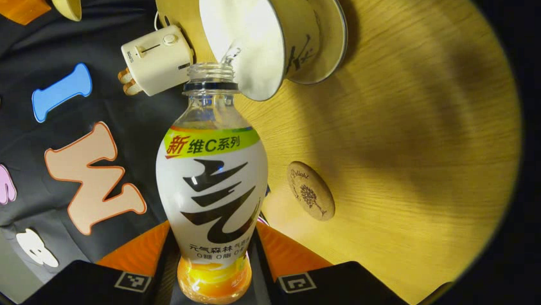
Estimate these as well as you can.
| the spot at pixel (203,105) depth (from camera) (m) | 0.089 |
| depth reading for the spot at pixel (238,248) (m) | 0.102 |
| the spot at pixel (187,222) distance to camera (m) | 0.086 |
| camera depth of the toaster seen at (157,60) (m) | 0.350 |
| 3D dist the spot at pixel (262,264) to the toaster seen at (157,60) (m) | 0.455 |
